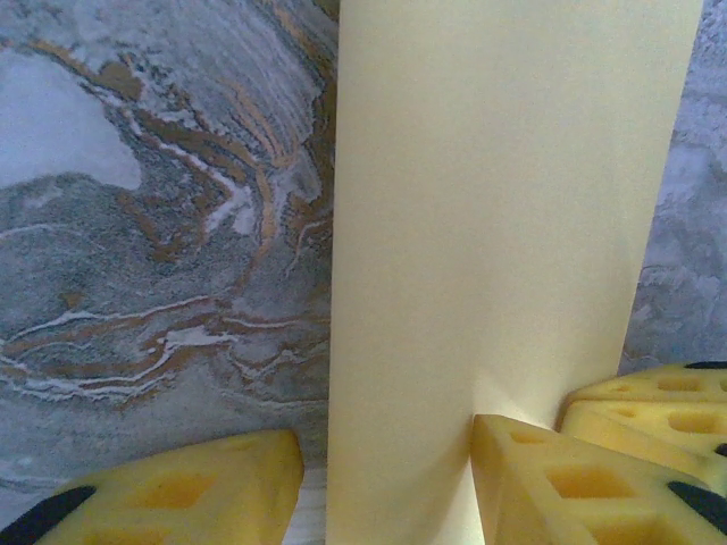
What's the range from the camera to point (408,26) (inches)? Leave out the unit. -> 2.9
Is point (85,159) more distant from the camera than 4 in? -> nope
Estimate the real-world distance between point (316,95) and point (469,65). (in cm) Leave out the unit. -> 2.8
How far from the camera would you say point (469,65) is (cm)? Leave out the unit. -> 7.8
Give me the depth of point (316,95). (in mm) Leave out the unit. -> 73
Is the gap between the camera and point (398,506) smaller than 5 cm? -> nope
